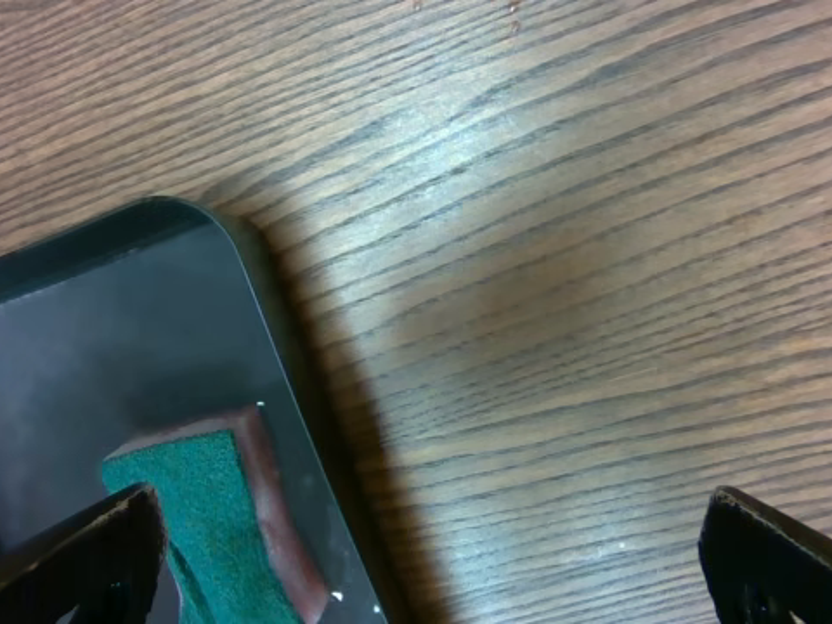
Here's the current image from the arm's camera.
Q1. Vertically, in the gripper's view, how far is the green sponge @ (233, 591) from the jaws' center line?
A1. 112 mm down.

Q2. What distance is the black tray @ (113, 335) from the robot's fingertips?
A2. About 183 mm.

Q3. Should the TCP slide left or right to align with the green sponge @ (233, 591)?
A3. Left.

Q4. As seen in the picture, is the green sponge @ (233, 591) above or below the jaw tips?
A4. Below.

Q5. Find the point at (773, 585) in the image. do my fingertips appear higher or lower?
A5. Higher.

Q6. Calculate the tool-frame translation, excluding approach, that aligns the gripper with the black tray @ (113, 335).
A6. 128 mm left; 31 mm down.

